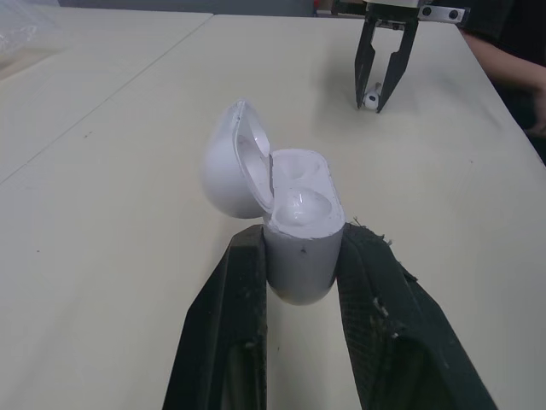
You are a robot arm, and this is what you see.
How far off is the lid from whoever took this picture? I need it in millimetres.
Approx. 86 millimeters
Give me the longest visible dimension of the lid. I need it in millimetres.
Approx. 34 millimeters
